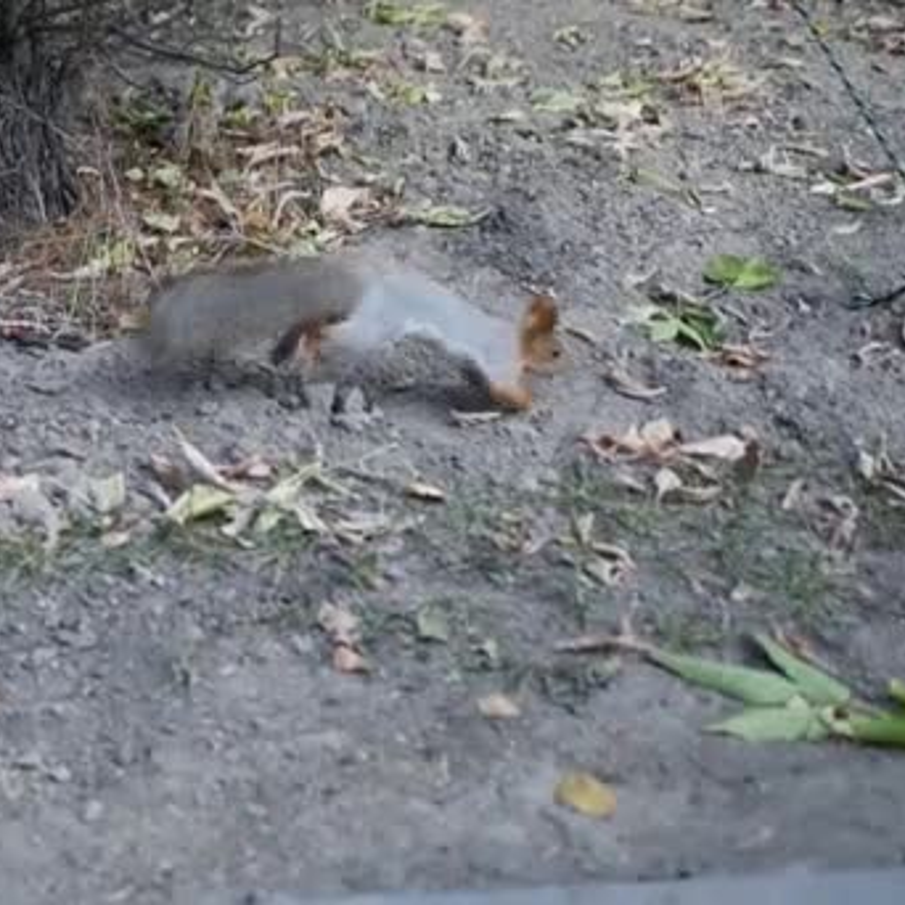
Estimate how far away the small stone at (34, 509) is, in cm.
412.5
